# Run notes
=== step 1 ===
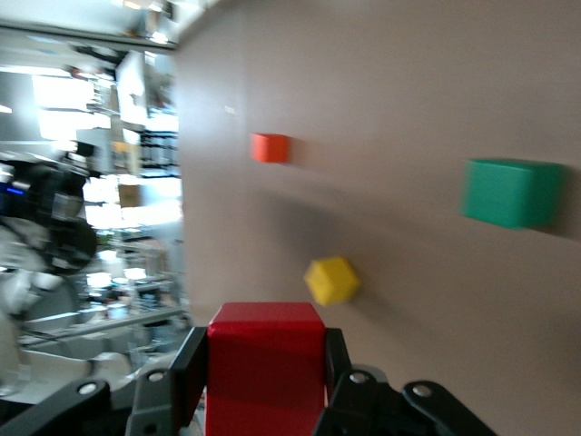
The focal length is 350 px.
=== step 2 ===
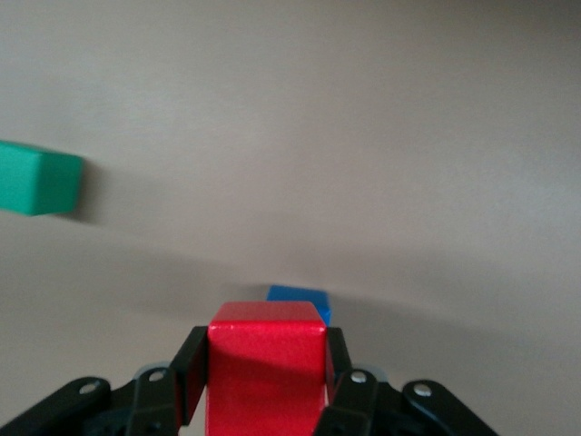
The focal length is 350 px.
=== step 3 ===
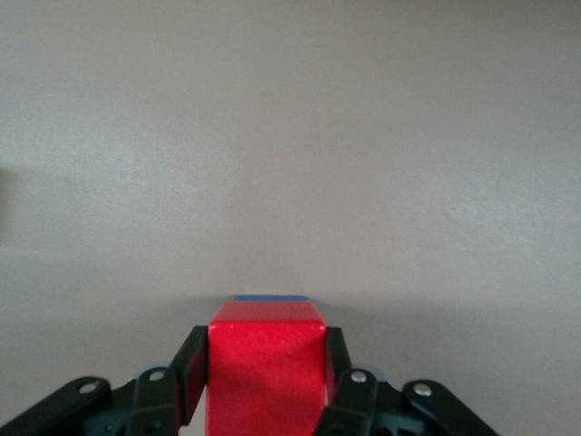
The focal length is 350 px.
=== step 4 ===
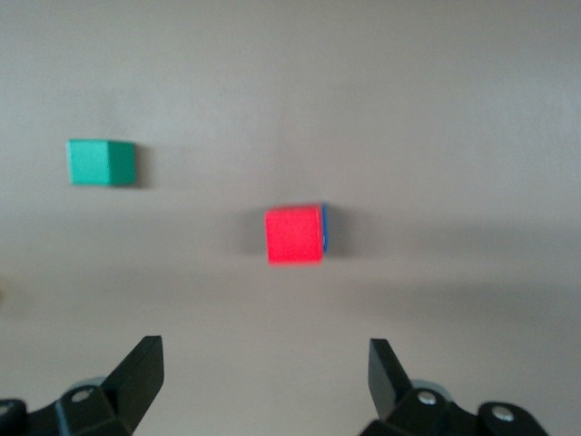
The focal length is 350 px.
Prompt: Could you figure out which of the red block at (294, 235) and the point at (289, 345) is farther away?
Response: point at (289, 345)

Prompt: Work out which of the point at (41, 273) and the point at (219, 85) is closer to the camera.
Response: point at (219, 85)

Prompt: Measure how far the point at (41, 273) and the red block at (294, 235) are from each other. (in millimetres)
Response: 378

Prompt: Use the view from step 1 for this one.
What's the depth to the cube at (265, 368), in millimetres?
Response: 144

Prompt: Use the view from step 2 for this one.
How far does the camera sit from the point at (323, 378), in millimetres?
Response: 146

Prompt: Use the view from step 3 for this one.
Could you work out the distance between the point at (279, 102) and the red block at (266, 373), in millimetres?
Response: 180

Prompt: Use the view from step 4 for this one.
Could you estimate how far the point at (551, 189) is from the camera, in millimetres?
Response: 368

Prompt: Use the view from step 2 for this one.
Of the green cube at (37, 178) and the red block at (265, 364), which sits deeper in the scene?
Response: green cube

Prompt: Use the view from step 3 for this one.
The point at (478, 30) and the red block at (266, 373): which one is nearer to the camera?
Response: red block at (266, 373)

